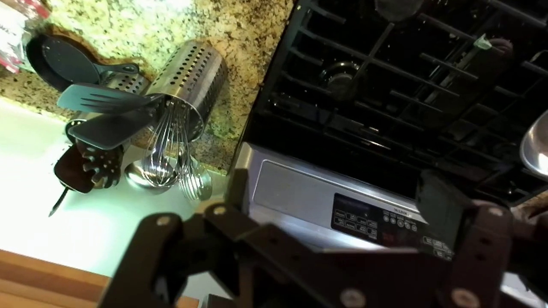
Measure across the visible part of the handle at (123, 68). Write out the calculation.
Actual span ≈ 9.9 cm
Endpoints: (96, 68), (139, 69)
Span in pixels = √((139 - 96)² + (69 - 68)²) = 43 px
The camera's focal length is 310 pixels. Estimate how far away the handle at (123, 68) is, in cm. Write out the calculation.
Distance from the camera = focal length × actual span / span in pixels = 310 × 9.9 / 43 = 71.4 cm
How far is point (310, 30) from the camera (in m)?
0.574
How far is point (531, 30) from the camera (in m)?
0.519
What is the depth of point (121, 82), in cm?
68.9
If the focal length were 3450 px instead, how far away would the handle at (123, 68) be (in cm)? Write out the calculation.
Distance from the camera = focal length × actual span / span in pixels = 3450 × 9.9 / 43 = 794.3 cm
